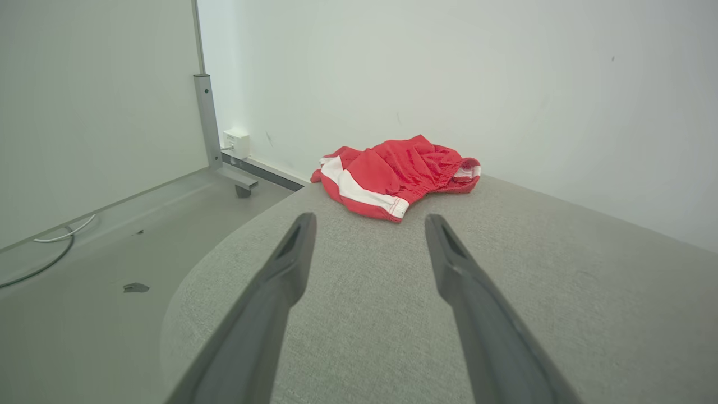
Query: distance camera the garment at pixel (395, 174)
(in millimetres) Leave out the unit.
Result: 388
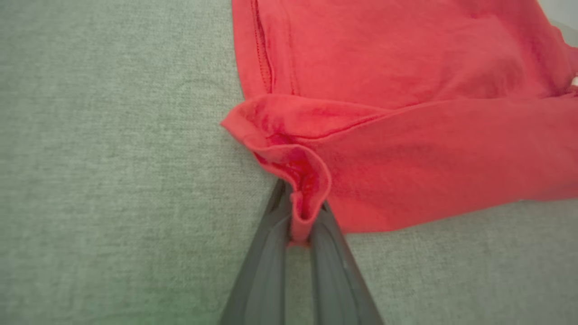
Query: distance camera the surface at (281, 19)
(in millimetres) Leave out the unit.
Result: 125
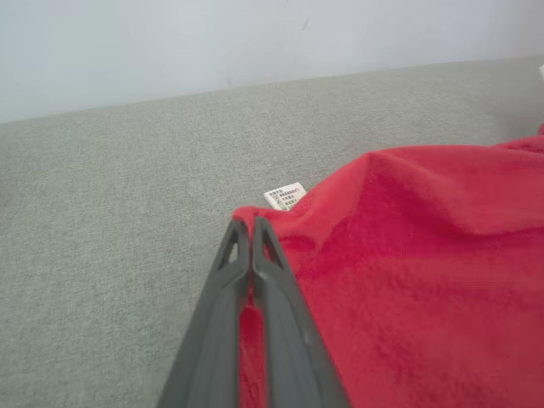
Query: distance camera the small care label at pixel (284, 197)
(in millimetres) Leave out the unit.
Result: 185
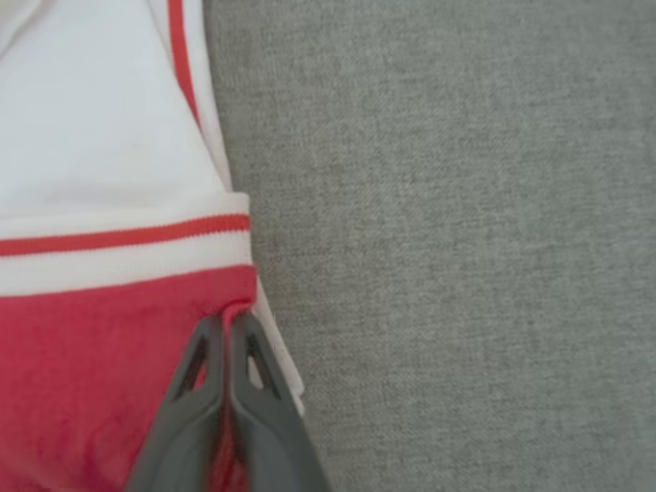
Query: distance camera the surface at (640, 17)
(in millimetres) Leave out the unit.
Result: 144
